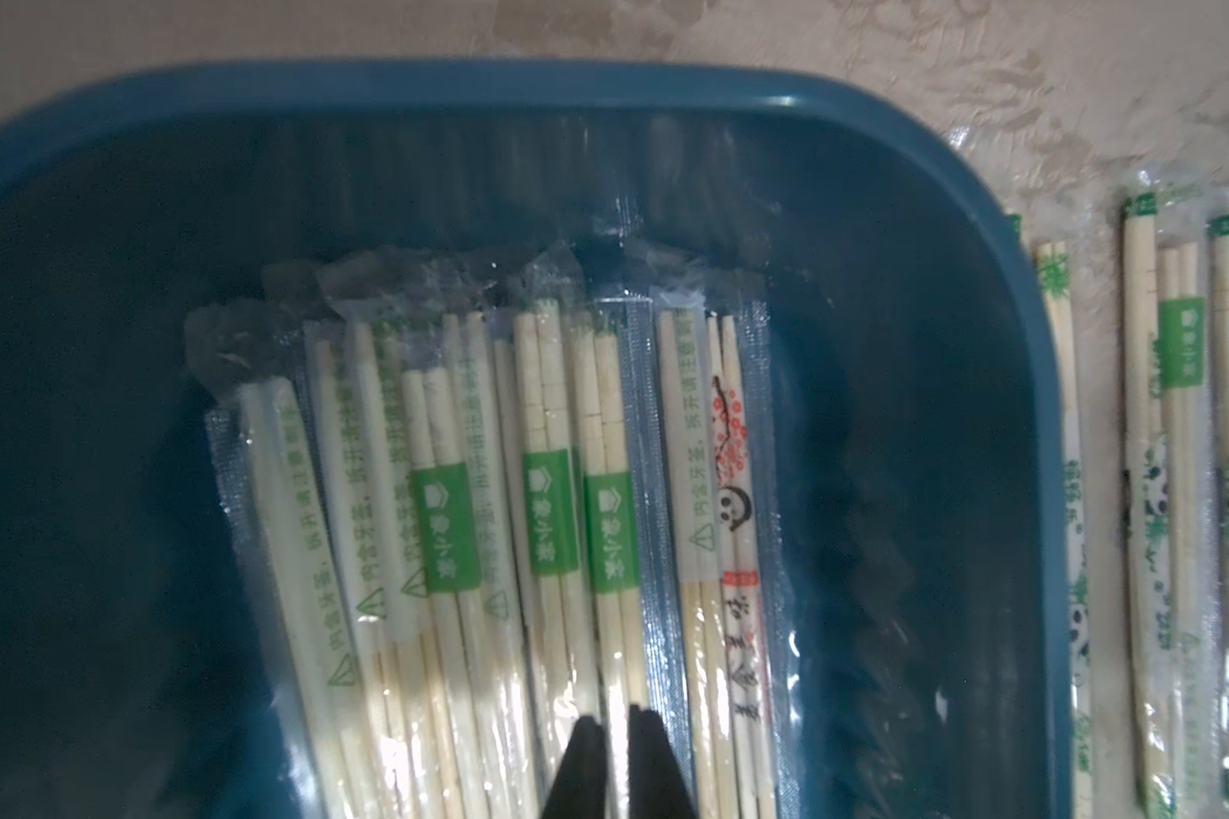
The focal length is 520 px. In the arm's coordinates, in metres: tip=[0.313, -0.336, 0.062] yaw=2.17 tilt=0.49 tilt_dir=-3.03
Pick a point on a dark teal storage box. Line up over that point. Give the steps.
Dark teal storage box: pixel (100, 797)
Spot straight below the gripper: (594, 668)
Error right in the picture ~ -0.085 m
Error up in the picture ~ -0.002 m
Picture right, in the arm's axes = (cos(yaw), sin(yaw)) = (cos(2.17), sin(2.17)) = (-0.564, 0.826)
Picture up, in the arm's axes = (-sin(yaw), cos(yaw)) = (-0.826, -0.564)
Move = error right * picture right + error up * picture up = -0.085 * (-0.564, 0.826) + (-0.002) * (-0.826, -0.564) = (0.050, -0.069) m
New position = tip + move = (0.313, -0.336) + (0.050, -0.069) = (0.363, -0.405) m
Length of the move = sqrt(0.050**2 + (-0.069)**2) = 0.085 m
Lined up before the move (within 0.02 m)? 0.085 >= 0.02, so no
